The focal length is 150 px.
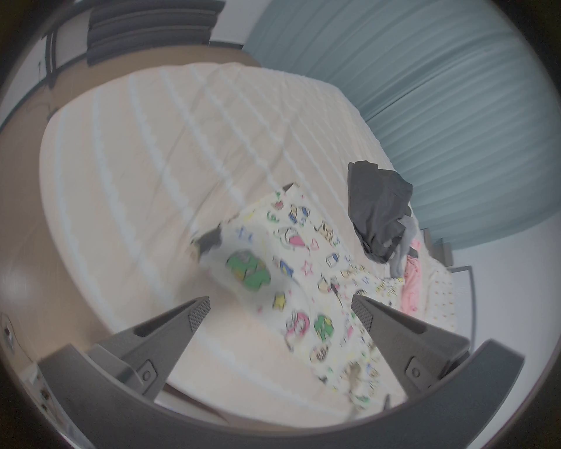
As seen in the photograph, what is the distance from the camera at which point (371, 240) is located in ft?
1.189

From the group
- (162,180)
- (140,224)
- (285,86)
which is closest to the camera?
(140,224)

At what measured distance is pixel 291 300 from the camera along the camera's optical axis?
0.183m

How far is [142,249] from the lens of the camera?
0.452ft

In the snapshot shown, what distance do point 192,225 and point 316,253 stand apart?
0.710 feet

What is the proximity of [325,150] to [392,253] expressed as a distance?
14.64 inches

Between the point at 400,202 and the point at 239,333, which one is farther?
the point at 400,202

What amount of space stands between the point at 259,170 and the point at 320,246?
7.15 inches

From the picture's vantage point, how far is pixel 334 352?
227 millimetres

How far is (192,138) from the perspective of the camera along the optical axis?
206 mm

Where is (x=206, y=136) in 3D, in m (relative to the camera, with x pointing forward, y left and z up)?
(0.221, 0.124, 0.149)

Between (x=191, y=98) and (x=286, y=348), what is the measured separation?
1.582 feet

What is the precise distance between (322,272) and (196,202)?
0.237 metres

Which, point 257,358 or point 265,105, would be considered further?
point 265,105

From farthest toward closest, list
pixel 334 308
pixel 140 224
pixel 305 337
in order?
pixel 334 308, pixel 305 337, pixel 140 224

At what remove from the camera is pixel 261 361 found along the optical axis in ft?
0.571

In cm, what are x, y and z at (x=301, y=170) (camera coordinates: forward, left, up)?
(32.4, -4.9, 12.0)

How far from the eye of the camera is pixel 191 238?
0.568 feet

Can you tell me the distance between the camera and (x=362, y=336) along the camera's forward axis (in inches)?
11.40

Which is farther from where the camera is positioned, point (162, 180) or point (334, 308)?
point (334, 308)

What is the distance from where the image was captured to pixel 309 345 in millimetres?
202

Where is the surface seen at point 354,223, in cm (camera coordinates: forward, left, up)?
(37.5, -19.8, 0.2)

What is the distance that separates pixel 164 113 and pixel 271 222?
0.881 ft
